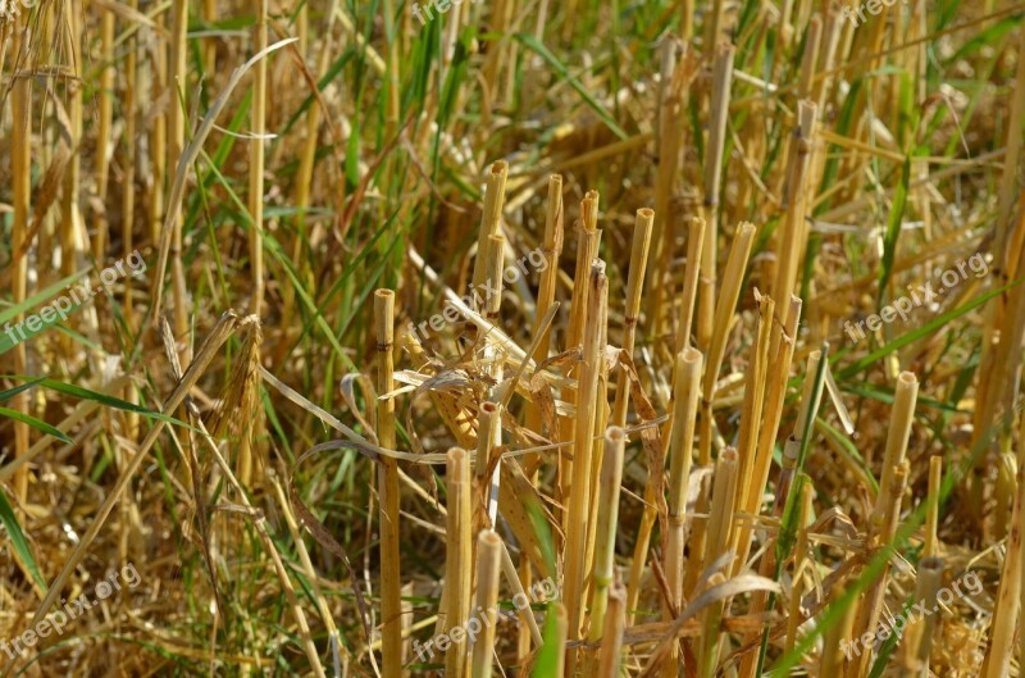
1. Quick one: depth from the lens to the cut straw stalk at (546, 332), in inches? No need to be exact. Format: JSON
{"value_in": 21}
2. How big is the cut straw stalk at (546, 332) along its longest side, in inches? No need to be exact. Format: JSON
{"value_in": 6}
